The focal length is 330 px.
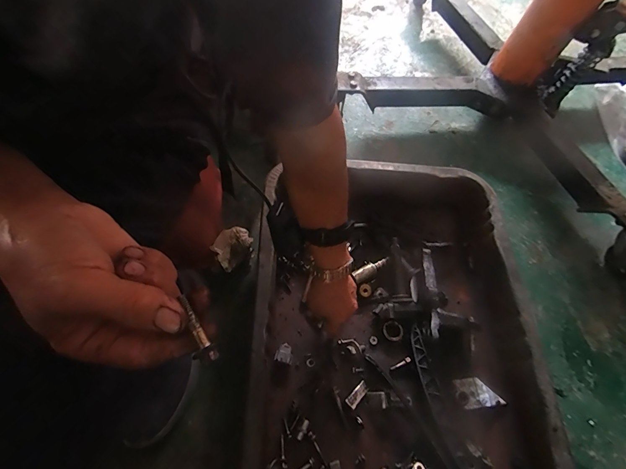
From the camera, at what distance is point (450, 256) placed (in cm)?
67.8

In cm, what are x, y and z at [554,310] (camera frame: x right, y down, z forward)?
(46.2, 14.6, 62.5)

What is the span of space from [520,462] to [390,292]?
12.24 inches

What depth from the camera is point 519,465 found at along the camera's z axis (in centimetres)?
49.0

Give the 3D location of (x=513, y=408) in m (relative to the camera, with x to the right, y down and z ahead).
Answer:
(0.323, 0.280, 0.526)

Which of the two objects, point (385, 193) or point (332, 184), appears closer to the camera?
point (332, 184)

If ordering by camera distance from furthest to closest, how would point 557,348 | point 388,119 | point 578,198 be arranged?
point 388,119
point 578,198
point 557,348

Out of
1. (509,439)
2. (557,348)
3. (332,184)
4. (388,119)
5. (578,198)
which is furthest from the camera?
(388,119)

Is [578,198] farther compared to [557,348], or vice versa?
[578,198]

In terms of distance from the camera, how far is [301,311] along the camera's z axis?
23.35 inches

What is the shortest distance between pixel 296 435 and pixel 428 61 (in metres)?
0.99

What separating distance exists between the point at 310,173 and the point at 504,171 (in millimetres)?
644

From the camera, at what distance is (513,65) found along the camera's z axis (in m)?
0.77

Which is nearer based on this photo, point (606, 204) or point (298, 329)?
point (298, 329)

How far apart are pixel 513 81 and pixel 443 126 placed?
0.584 ft

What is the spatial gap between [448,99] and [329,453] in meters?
0.79

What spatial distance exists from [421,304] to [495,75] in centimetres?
60.3

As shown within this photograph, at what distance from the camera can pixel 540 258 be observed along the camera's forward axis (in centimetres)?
67.2

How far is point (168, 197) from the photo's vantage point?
32.6cm

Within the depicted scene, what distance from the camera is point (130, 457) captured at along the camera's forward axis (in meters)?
0.47

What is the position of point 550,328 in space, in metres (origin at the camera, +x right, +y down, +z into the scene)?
(0.443, 0.176, 0.609)

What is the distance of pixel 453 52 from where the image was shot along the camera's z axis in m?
0.98

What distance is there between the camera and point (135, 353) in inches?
7.42
